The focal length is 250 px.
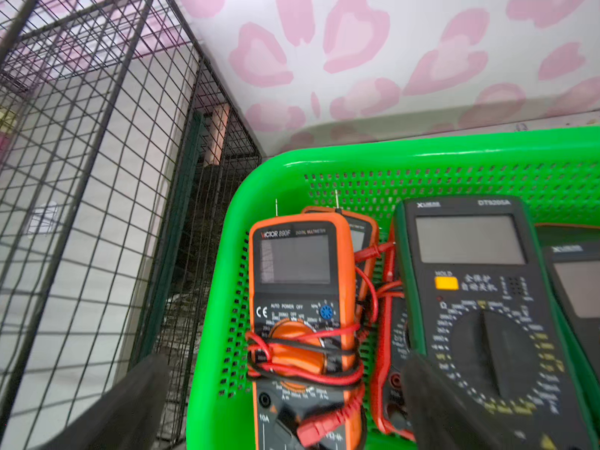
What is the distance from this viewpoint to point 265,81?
26.6 cm

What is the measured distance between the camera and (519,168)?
7.84 inches

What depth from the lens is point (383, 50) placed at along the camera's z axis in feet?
0.78

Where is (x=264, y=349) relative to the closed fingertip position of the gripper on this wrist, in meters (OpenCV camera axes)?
(-0.019, 0.029, 0.077)

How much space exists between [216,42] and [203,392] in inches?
10.95

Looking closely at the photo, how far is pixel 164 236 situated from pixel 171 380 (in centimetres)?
16.8

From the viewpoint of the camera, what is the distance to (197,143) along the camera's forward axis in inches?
10.51

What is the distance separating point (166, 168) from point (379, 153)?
0.17m

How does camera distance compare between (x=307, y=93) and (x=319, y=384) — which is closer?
(x=319, y=384)

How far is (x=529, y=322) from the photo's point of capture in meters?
0.16

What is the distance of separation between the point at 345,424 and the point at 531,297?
13.6cm

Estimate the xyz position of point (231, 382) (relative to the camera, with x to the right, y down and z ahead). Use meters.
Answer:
(-0.059, 0.124, 0.208)

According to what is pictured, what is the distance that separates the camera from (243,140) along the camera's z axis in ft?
1.11

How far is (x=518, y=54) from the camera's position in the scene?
0.791ft

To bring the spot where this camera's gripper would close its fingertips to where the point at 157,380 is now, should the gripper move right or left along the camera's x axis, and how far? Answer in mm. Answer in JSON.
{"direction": "left", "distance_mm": 45}

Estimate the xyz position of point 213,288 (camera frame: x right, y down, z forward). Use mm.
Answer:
(-72, 49, 204)

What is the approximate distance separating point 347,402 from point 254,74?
28.0cm

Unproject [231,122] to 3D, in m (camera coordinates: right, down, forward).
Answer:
(-0.083, -0.114, 0.296)

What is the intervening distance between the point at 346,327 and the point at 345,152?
0.13 m

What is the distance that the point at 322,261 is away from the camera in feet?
0.59

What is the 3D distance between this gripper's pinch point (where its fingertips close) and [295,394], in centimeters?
9.5

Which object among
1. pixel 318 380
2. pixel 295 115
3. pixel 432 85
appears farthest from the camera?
pixel 295 115

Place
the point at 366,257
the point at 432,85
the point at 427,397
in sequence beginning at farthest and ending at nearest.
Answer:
the point at 432,85 → the point at 366,257 → the point at 427,397

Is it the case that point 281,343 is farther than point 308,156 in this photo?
No

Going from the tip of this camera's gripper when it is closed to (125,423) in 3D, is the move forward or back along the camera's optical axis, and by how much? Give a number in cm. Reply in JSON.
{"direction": "back", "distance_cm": 2.6}

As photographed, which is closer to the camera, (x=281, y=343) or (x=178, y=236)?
(x=281, y=343)

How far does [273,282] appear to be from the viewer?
18.9cm
